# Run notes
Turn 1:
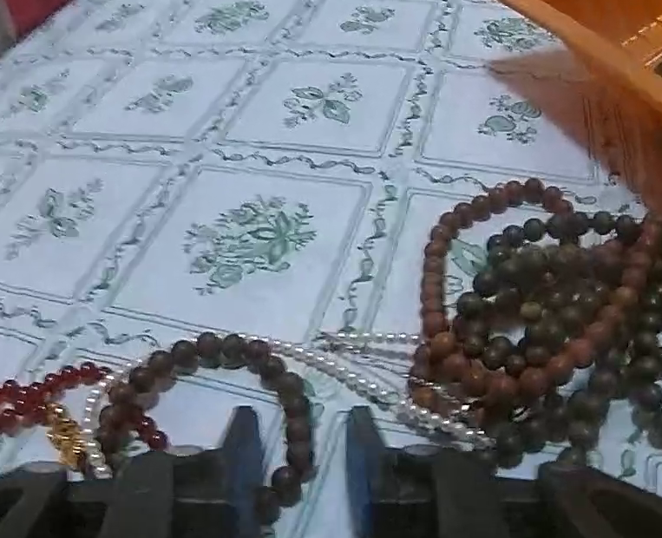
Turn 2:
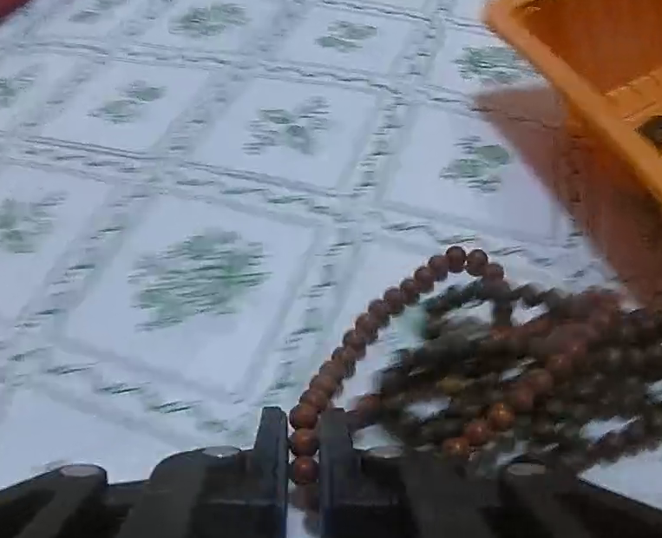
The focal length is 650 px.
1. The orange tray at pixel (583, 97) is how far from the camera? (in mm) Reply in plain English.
227mm.
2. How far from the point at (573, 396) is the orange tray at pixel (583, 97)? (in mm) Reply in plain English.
The distance is about 117mm.
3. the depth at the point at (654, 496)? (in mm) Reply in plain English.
I'd estimate 163mm.
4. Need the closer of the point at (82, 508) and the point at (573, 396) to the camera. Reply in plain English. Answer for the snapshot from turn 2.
Closer: the point at (82, 508)
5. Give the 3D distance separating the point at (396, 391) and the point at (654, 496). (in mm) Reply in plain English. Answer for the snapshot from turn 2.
Roughly 84mm.
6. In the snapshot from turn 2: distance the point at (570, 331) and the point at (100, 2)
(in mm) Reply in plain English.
Just about 371mm.
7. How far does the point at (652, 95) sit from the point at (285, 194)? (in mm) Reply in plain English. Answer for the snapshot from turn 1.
Roughly 140mm.
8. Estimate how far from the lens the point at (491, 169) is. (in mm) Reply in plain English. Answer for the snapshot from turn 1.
Close to 244mm.
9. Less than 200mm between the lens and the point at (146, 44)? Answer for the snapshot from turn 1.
no
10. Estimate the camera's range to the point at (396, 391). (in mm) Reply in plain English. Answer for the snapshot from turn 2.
Around 174mm.
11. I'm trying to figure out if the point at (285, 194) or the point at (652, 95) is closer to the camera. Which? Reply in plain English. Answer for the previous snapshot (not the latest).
It's the point at (652, 95).
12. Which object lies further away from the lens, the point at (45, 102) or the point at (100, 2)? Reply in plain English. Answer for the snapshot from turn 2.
The more distant is the point at (100, 2).
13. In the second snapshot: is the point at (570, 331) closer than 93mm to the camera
no
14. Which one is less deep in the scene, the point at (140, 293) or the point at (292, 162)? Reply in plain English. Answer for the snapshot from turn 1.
The nearer one is the point at (140, 293).
